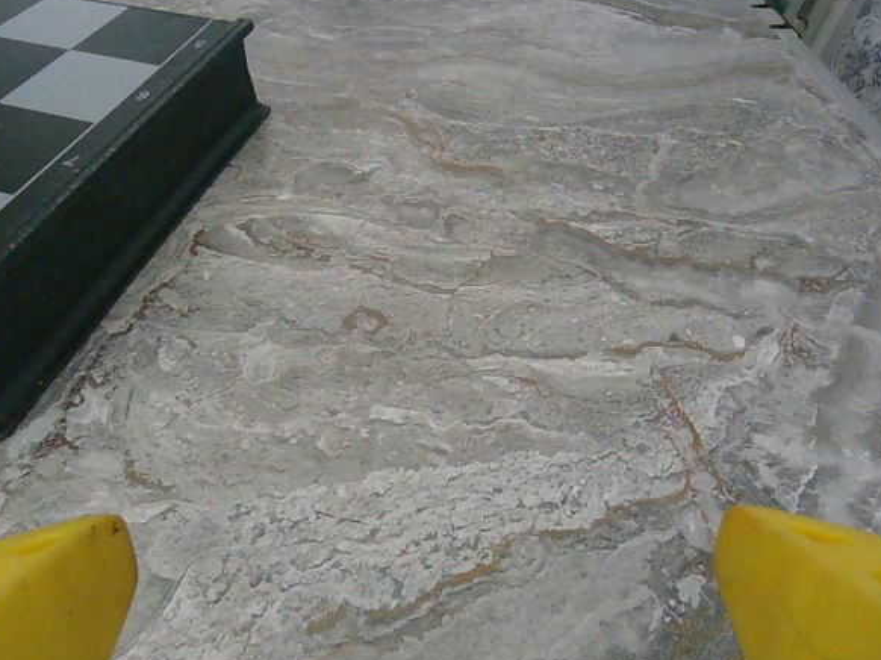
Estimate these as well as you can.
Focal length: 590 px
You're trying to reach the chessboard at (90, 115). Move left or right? left
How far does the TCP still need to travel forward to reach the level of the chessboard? 142mm
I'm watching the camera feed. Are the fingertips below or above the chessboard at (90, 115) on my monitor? below
